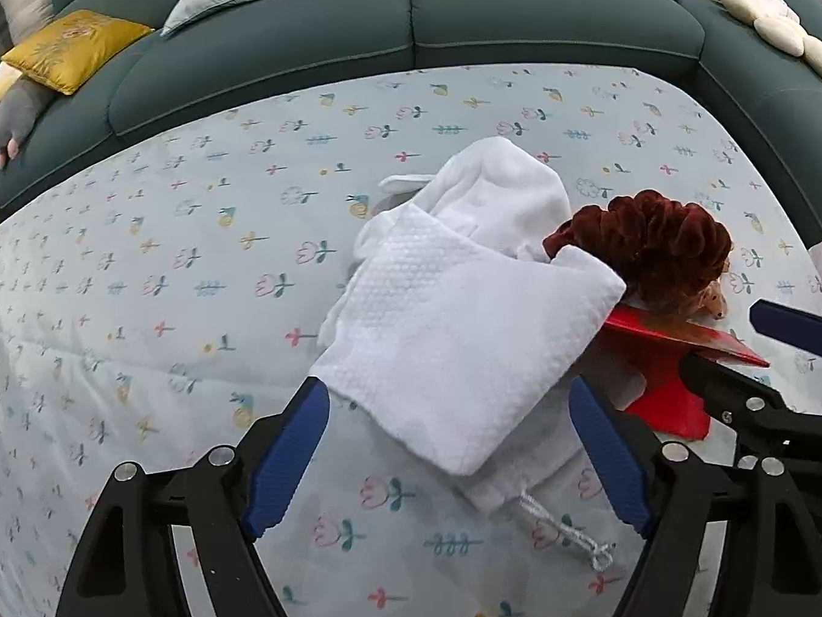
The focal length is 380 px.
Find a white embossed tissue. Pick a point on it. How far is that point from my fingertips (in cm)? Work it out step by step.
Where the fingertips would meet: pixel (445, 374), depth ≈ 13.1 cm
White embossed tissue: pixel (445, 331), depth ≈ 15.8 cm
Forward = object depth − fingertip depth = 15.8 − 13.1 = 2.7 cm
Right of the fingertips ≈ 0.0 cm
Down from the fingertips ≈ -1.2 cm
Straight-line distance = √(forward² + right² + down²) = √(2.7² + 0.0² + (-1.2)²) = 3.0 cm
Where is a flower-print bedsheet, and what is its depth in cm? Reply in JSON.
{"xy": [140, 258], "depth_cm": 20.7}
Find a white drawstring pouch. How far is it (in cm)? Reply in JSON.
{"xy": [512, 472], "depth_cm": 14.7}
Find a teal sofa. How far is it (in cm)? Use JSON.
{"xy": [506, 21], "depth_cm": 57.5}
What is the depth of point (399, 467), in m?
0.150
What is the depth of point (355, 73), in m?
0.614
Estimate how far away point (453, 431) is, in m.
0.133
